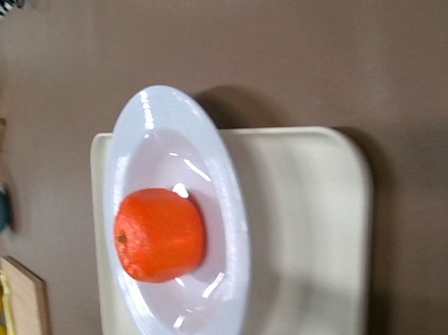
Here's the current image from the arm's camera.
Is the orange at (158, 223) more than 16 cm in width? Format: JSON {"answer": false}
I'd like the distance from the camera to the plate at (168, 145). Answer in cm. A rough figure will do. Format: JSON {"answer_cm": 37}
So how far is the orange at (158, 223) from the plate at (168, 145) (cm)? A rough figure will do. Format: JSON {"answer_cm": 8}
